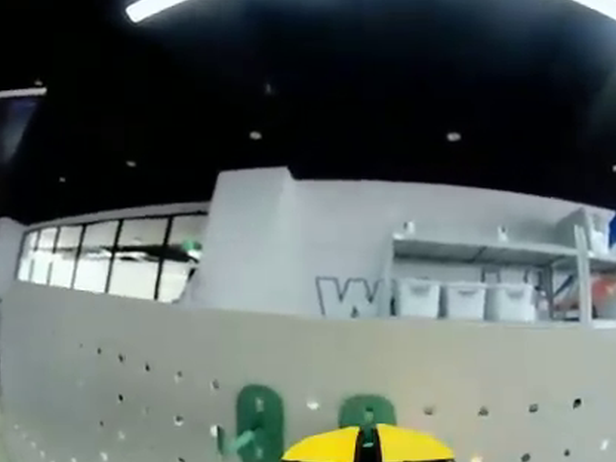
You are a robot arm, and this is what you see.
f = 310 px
### At what distance from the camera does the point at x=165, y=209 appear in meters? Just the number.
3.99

### Compute the depth of the mounted hook seen at x=255, y=427 in camera coordinates. Answer in meters. Just the number.
0.13

### Tell me how far into the scene the point at x=344, y=434 sits, measured from the camera. Answer in meters. Just the number.
0.09

### If I drew a straight line from the mounted hook seen at x=255, y=427 to the point at x=236, y=270, how long would it be in meters? Just the number.
2.63

### Can you tell if the point at x=99, y=249 is closer to the camera than the point at x=236, y=270? True or false?
False

### Please give distance of the point at x=396, y=24 from the point at x=165, y=209. Answer in meters. Just the number.
3.58

